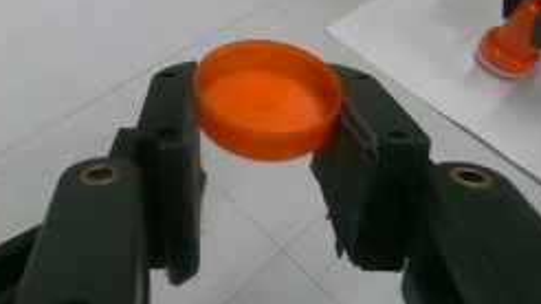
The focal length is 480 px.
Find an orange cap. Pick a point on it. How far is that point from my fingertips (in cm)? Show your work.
Where the fingertips would meet: at (247, 129), depth ≈ 10.8 cm
Orange cap: at (506, 53), depth ≈ 21.6 cm
Forward = object depth - fingertip depth = 21.6 - 10.8 = 10.8 cm
Right of the fingertips ≈ 12.3 cm
Down from the fingertips ≈ -3.9 cm
Distance = √(forward² + right² + down²) = √(10.8² + 12.3² + (-3.9)²) = 16.8 cm
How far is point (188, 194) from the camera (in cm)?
8.3
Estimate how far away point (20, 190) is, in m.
0.16
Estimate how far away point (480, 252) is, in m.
0.06
